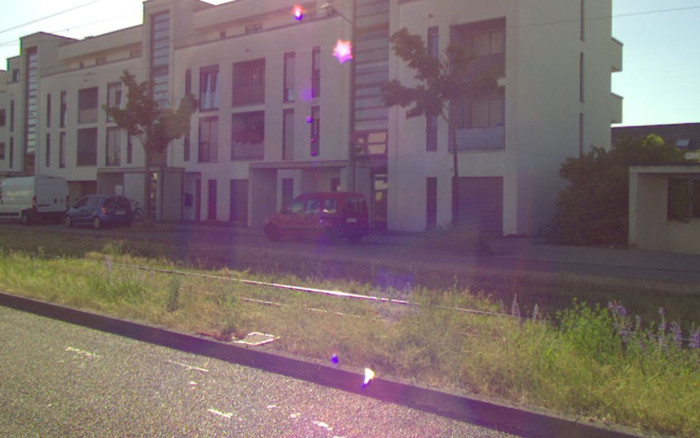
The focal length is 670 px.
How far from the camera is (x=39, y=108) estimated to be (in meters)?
48.1

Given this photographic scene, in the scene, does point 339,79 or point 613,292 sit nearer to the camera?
point 613,292

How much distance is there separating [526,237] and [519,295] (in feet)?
56.3

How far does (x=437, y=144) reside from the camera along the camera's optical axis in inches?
1119

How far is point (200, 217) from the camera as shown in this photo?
4033cm

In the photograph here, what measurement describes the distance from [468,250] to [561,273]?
488 cm

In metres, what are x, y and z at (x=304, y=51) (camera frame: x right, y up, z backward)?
(-2.28, 8.05, -32.86)

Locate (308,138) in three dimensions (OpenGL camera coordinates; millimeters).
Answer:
(-2078, 3830, -32775)

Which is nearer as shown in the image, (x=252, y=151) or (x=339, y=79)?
(x=339, y=79)

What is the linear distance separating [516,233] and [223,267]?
15.2 meters

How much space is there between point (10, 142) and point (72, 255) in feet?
132

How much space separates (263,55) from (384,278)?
24.1m

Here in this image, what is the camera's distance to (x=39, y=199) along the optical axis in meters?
33.9

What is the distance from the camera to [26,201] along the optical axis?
111ft

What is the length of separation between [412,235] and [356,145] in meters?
6.37

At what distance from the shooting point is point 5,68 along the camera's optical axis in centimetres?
5396

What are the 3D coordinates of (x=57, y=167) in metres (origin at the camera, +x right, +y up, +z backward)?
(-20.81, 3.56, -46.75)

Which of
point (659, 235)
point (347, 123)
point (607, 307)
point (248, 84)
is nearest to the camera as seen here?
point (607, 307)

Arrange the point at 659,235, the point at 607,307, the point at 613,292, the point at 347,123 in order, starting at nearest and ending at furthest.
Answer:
the point at 607,307, the point at 613,292, the point at 659,235, the point at 347,123

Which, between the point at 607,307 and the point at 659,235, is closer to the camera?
the point at 607,307

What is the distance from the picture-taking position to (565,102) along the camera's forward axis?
3045 cm

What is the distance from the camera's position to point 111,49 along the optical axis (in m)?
45.0

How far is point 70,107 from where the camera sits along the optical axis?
45.7 m
